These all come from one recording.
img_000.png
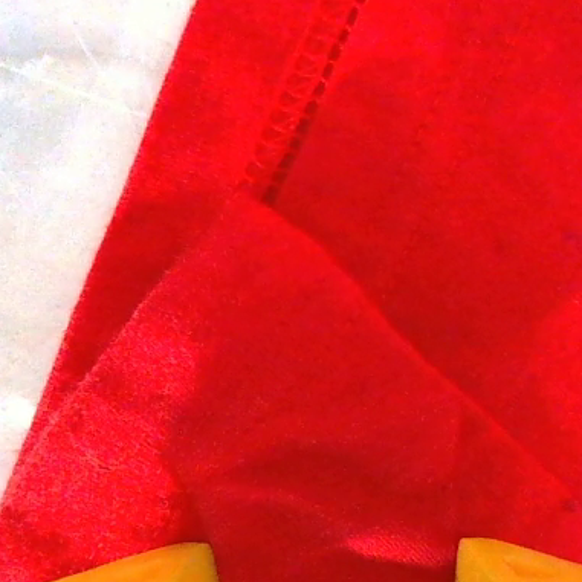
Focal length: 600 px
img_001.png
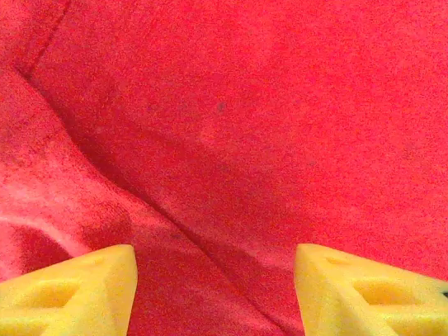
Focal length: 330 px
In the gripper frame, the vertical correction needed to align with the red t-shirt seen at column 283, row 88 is 44 millimetres up.
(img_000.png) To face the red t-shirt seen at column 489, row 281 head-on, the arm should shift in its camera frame up.
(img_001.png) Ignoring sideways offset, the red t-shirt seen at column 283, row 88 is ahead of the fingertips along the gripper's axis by 22 millimetres.
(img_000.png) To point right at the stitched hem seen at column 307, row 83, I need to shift 3 millimetres left and 69 millimetres up.
